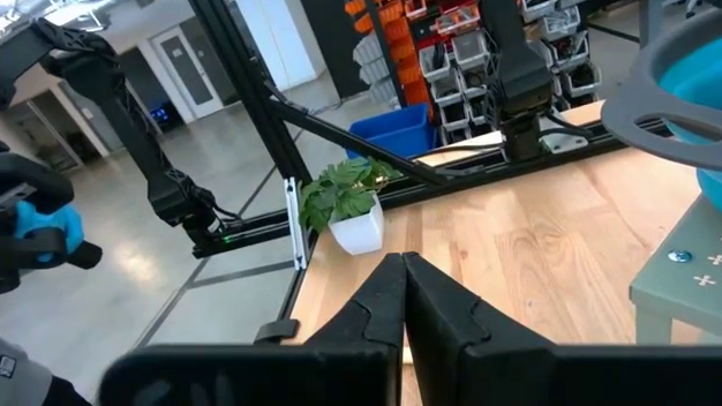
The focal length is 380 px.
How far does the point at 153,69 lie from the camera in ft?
15.753

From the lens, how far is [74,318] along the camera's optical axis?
2.594 m

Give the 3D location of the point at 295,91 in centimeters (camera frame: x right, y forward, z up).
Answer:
(-91.7, 527.8, 156.5)

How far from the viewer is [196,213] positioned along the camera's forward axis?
0.694 meters

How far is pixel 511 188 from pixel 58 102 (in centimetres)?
575.9

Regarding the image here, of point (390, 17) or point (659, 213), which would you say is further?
point (390, 17)

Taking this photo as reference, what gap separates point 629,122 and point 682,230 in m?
0.089

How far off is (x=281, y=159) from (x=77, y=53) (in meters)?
0.327

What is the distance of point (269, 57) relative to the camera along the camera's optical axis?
5.077 meters

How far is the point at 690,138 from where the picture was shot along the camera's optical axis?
13.8cm

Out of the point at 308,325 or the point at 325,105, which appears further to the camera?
the point at 325,105

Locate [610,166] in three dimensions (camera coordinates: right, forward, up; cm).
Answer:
(34.4, 51.0, 5.0)

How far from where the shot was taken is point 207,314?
2.045m

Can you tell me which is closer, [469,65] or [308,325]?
[308,325]

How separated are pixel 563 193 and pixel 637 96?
366mm

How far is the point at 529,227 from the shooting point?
46.9 centimetres

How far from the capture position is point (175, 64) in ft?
15.848

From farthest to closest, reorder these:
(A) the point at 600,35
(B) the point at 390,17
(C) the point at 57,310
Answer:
(A) the point at 600,35 > (C) the point at 57,310 > (B) the point at 390,17

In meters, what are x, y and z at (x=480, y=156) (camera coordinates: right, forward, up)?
(0.198, 0.621, 0.078)

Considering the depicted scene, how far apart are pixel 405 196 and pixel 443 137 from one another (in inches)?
70.66

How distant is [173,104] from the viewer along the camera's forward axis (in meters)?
4.993

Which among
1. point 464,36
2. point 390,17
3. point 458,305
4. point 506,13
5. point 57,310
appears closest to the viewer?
point 458,305

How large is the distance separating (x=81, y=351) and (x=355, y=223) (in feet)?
8.227
